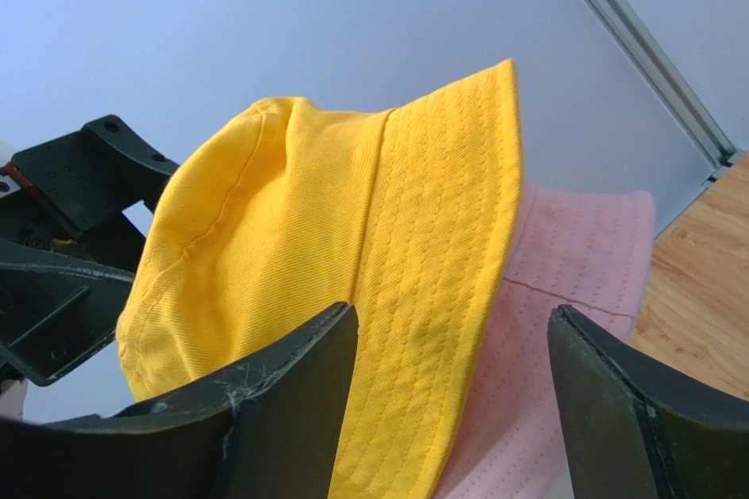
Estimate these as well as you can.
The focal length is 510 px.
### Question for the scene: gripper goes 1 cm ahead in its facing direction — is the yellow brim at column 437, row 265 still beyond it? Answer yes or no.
Yes.

